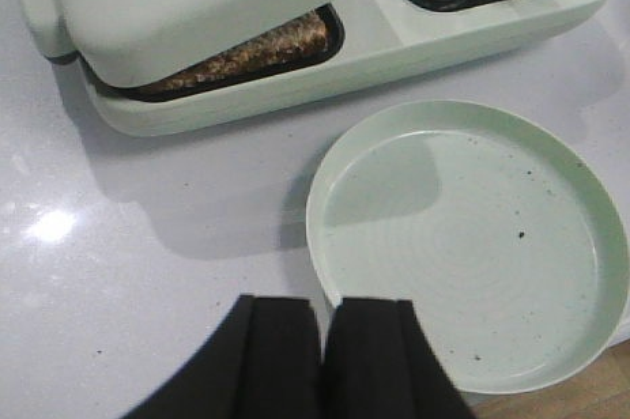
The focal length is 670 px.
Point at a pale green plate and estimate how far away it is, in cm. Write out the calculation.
Pixel: (453, 207)
Edges: (333, 147), (613, 333)
Size in the image = sqrt((613 - 333)^2 + (333 - 147)^2) = 336 px
True size ≈ 18.2 cm
Distance from the camera = focal length * true size / size in the image = 670 * 18.2 / 336 = 36.3 cm
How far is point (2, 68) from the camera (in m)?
0.42
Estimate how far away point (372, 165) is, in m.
0.40
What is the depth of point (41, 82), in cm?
41.8
